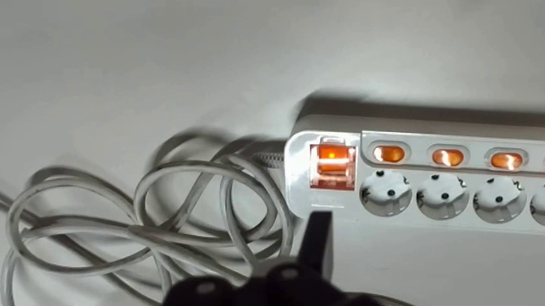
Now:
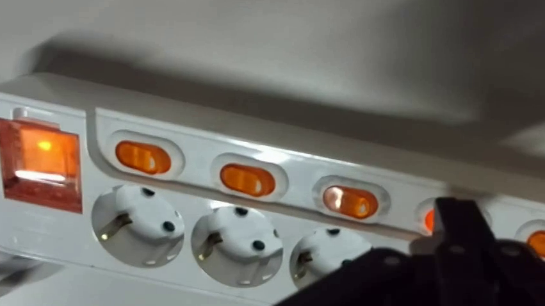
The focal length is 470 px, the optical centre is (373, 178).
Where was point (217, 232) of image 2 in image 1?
[420, 191]
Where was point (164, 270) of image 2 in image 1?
[398, 216]
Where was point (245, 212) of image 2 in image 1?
[437, 177]
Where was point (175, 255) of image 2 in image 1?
[405, 207]
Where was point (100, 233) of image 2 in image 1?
[362, 201]
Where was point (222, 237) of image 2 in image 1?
[423, 194]
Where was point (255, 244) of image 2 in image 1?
[443, 195]
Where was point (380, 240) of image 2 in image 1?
[524, 180]
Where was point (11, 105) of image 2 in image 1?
[318, 136]
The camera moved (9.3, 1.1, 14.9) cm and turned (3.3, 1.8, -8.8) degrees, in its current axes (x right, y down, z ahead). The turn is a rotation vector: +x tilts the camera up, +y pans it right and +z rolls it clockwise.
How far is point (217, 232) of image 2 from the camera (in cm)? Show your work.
Match in image 1: (420, 191)
Lens distortion: small
Without the rotation = (420, 191) rotated by (-3.3, -1.8, 8.8) degrees = (401, 224)
Disparity in x = 401 - 217 = 184 px
Pixels from centre = 401 - 373 = 28 px
Depth = (focal length · move right - pixels from centre · move ahead) / disparity = (470 · 9.3 - 28 · 14.9) / 184 = (4371 - 417.2) / 184 = 3953.8 / 184 = 21.5 cm
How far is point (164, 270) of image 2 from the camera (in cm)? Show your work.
Match in image 1: (398, 216)
Lens distortion: small
Without the rotation = (398, 216) rotated by (-3.3, -1.8, 8.8) degrees = (375, 246)
Disparity in x = 375 - 164 = 211 px
Pixels from centre = 375 - 373 = 2 px
Depth = (focal length · move right - pixels from centre · move ahead) / disparity = (470 · 9.3 - 2 · 14.9) / 211 = (4371 - 29.8) / 211 = 4341.2 / 211 = 20.6 cm
